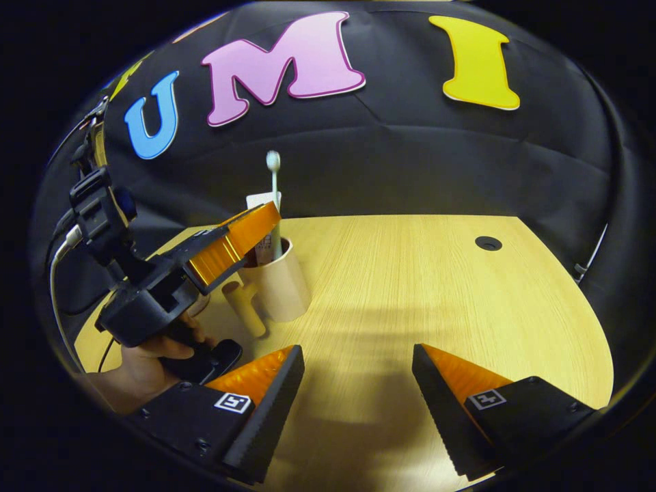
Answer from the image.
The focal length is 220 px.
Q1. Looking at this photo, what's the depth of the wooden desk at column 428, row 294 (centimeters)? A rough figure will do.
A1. 27 centimeters from the camera.

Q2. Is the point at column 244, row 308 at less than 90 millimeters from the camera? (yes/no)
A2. No.

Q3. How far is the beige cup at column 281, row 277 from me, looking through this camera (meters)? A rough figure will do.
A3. Approximately 0.25 meters.

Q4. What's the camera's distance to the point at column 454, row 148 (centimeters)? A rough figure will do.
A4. Depth: 34 centimeters.

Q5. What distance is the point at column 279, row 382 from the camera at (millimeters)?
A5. About 93 millimeters.

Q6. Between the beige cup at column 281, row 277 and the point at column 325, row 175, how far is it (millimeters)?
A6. ~313 millimeters

